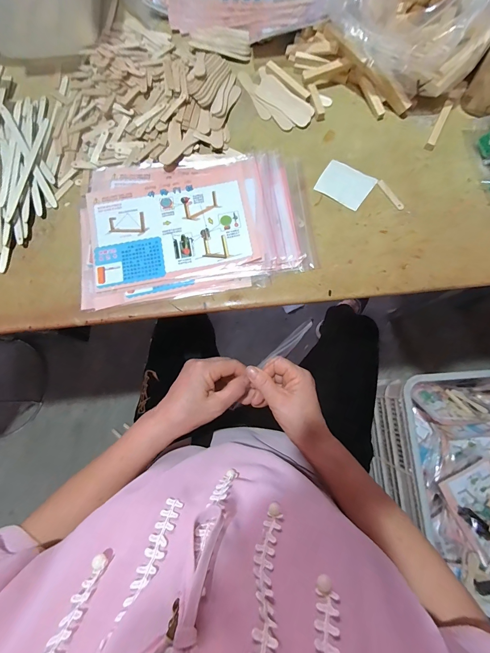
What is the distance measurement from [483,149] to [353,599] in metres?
0.523

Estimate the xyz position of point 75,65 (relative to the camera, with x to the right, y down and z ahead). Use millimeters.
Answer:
(-258, -398, 467)

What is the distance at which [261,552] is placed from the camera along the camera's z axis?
0.234 meters

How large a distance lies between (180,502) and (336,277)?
0.963ft

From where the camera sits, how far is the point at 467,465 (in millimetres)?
751

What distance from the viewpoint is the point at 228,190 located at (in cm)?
40.4

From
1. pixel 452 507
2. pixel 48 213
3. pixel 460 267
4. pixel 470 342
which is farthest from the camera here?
pixel 470 342

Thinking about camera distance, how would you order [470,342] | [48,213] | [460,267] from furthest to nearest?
[470,342] > [48,213] > [460,267]

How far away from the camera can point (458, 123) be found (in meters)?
0.416

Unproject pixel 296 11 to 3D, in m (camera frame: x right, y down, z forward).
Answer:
(0.080, -0.483, 0.470)

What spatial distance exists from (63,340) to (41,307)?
0.884m

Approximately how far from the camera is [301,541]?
249 mm

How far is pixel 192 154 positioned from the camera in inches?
16.44

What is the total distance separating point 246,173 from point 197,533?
40.0 centimetres

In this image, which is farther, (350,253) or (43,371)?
(43,371)

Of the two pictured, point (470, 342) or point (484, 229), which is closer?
point (484, 229)

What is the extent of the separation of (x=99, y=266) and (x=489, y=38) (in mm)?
557

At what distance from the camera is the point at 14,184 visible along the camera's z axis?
0.402 metres

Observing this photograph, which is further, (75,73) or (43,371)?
(43,371)

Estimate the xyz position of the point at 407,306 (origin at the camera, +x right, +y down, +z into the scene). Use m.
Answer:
(0.554, -0.069, 1.045)

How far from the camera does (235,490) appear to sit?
28.6 centimetres

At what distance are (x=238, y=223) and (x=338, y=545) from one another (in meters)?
0.353

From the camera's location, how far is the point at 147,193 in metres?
0.406
